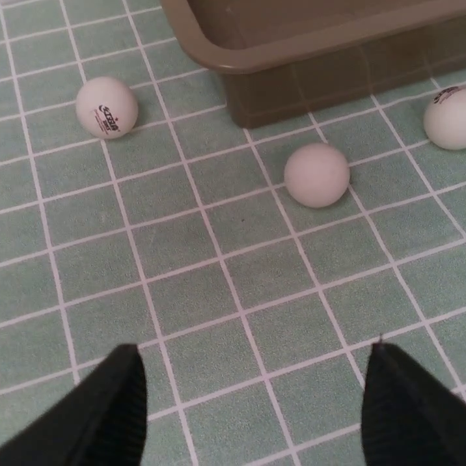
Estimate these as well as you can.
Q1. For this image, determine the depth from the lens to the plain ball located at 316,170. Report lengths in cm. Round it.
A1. It's about 35cm away.

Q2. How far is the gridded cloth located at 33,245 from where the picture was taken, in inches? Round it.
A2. I'd say 14in.

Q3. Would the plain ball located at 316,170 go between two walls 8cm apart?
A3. yes

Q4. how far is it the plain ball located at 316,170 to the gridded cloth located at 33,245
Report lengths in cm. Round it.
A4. Estimated: 18cm.

